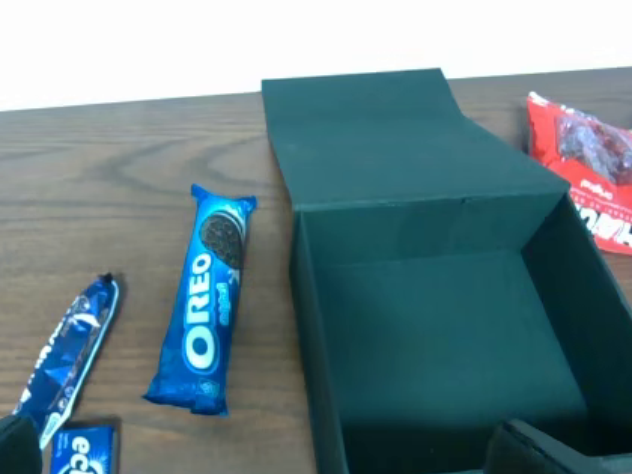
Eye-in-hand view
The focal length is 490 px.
Is the Oreo packet at 187,385 leftward or rightward of the gripper? -> From what I can see, left.
Determine whether the box lid is within 86 cm of the end-effector fingertips. -> yes
